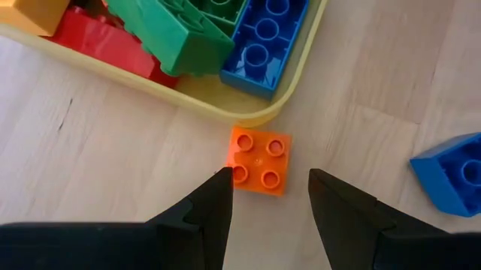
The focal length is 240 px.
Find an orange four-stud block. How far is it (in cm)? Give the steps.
Pixel: (258, 159)
Opposite edges: (228, 156), (288, 166)
Span in the image = sqrt((288 - 228)^2 + (166 - 156)^2) = 61 px
Real span: about 3.0 cm
Distance = focal length * real span / span in the image = 240 * 3.0 / 61 = 11.8 cm
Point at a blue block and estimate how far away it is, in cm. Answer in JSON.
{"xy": [451, 172], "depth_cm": 12.4}
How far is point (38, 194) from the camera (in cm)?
14.4
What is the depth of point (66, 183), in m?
0.145
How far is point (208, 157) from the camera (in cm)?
14.6
